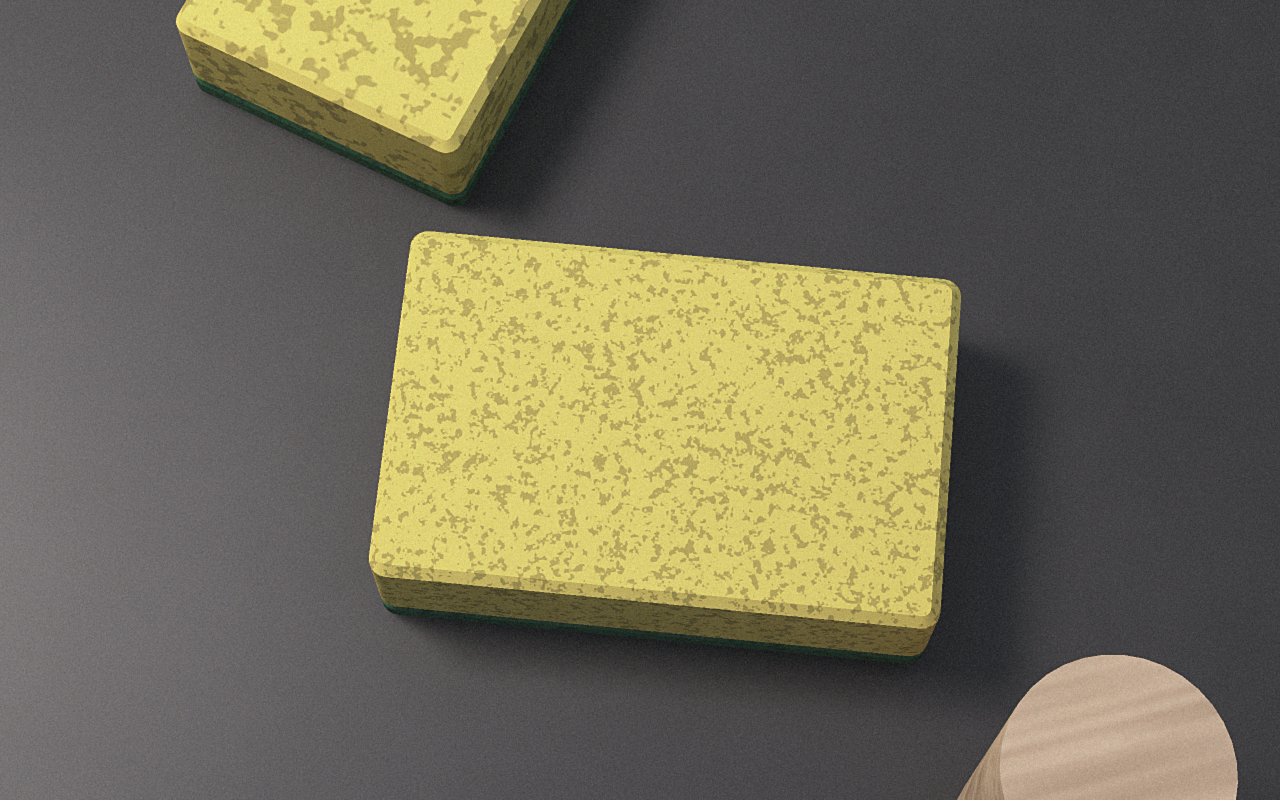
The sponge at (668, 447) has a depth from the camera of 54.1cm.
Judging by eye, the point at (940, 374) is 54.6cm from the camera.
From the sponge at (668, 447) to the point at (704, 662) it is 5.0cm.
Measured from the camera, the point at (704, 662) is 56.2cm away.
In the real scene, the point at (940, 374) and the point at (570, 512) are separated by 7.8cm, point to point.
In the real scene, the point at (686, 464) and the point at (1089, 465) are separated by 9.2cm, point to point.
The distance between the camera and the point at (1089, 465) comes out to 57.5cm.
